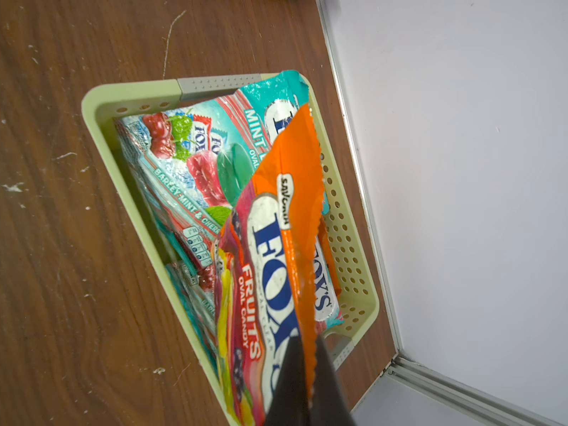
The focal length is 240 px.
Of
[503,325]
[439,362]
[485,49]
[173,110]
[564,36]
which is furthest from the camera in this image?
[439,362]

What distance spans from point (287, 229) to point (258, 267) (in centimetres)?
2.2

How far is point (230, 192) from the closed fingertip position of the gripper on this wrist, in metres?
0.149

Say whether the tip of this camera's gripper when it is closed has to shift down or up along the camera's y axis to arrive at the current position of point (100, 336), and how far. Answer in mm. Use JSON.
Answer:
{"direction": "down", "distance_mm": 52}

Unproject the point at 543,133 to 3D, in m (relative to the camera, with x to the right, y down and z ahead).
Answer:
(0.285, -0.082, 0.248)

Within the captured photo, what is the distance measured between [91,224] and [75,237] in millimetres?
15

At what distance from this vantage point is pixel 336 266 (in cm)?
35.6

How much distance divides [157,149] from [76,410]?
0.214 meters

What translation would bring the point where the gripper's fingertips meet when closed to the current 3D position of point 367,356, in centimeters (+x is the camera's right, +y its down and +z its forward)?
(15.7, 20.6, 35.3)

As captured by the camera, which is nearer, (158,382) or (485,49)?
(158,382)

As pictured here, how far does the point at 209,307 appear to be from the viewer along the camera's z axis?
0.214 metres

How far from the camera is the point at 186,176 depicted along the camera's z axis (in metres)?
0.204

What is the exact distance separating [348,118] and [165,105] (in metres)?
0.319

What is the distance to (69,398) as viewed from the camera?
0.205 meters

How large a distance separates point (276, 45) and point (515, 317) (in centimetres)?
51.4

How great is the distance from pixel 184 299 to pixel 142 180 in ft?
0.324

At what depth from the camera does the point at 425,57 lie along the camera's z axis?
317 mm

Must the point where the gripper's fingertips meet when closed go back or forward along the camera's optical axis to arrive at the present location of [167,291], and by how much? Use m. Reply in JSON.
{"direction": "forward", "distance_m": 0.103}

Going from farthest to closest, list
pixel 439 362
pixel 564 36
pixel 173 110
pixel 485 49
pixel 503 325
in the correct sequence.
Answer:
1. pixel 439 362
2. pixel 503 325
3. pixel 485 49
4. pixel 564 36
5. pixel 173 110

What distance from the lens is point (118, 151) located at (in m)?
0.211

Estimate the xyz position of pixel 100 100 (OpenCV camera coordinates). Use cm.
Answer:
(-12.8, -7.3, 17.4)

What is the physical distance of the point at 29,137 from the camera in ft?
0.687

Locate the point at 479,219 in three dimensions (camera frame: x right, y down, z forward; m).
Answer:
(0.269, 0.009, 0.315)

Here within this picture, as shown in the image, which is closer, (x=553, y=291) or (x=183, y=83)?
(x=183, y=83)

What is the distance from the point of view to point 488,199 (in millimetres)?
302

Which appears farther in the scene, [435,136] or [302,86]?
[435,136]

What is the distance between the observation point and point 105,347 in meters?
0.221
